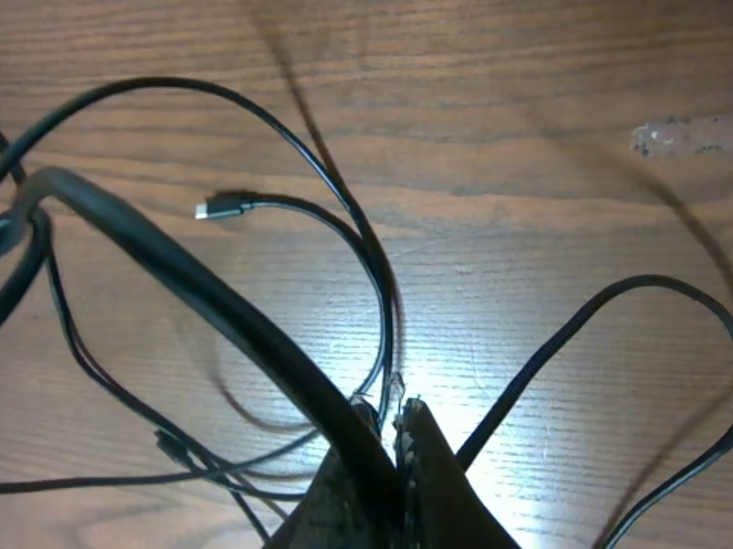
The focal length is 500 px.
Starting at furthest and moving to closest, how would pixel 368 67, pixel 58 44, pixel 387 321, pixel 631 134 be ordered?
pixel 58 44 > pixel 387 321 > pixel 368 67 > pixel 631 134

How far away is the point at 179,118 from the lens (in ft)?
0.918

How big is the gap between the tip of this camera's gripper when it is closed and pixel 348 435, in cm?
2.4

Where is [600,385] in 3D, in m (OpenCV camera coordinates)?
(0.120, 0.056, 0.249)

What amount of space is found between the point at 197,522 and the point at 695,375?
31.3cm

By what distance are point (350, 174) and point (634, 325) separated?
0.162 metres

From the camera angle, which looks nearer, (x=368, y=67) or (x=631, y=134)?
(x=631, y=134)

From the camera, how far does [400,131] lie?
9.85 inches

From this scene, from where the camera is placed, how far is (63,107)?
29.7cm

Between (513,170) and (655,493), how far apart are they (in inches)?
7.20

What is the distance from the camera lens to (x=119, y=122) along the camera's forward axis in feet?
0.951

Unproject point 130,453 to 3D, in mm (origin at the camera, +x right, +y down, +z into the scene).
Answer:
(-159, 121, 337)

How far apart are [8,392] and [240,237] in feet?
0.724

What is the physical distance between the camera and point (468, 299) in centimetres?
25.8

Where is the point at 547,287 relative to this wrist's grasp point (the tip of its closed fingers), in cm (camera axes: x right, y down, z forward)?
(8.9, -2.8, 15.1)

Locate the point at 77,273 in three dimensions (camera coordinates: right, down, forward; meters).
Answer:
(-0.184, -0.001, 0.319)

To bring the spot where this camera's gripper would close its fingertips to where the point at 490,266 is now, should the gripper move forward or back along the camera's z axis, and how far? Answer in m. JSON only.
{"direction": "forward", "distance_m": 0.157}

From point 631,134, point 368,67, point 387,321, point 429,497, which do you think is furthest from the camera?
point 387,321

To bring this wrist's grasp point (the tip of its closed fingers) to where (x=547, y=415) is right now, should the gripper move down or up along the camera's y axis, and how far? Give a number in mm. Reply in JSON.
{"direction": "down", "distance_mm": 40}

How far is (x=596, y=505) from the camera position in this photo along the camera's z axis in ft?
0.857

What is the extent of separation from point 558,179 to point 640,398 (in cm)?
11.8

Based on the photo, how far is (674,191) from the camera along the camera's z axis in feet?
0.733

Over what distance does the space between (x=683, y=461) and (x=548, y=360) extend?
0.084 meters

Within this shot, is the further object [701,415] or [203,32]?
[203,32]

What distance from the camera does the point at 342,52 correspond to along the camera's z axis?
0.820 feet

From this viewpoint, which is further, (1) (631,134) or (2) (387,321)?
(2) (387,321)

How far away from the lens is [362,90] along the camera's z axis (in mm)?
251
